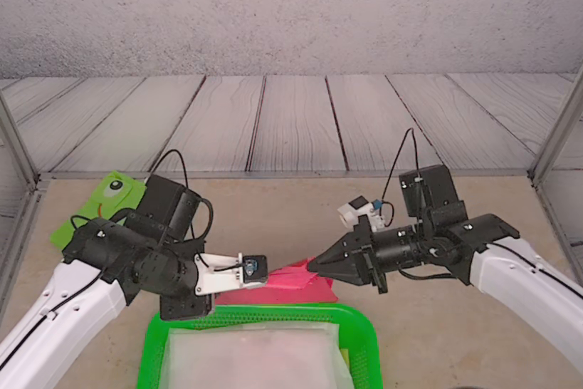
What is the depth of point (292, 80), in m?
1.09
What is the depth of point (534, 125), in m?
1.18
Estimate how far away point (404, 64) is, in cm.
106.4
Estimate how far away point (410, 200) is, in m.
0.70
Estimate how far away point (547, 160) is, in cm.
121.0
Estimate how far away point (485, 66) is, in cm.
106.7
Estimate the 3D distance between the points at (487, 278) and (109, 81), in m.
0.81
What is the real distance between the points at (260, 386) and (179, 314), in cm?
23.9
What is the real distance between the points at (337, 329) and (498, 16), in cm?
64.0
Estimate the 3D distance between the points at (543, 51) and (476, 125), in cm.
20.1
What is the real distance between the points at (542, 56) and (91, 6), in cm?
86.0
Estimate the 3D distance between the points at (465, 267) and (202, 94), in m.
0.68
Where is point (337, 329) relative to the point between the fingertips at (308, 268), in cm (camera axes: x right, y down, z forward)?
6.1, 11.4, 12.2
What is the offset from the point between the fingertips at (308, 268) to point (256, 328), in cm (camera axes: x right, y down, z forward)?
-7.4, 11.3, 12.9
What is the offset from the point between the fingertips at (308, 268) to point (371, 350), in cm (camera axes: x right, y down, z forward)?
11.0, 14.0, 8.9
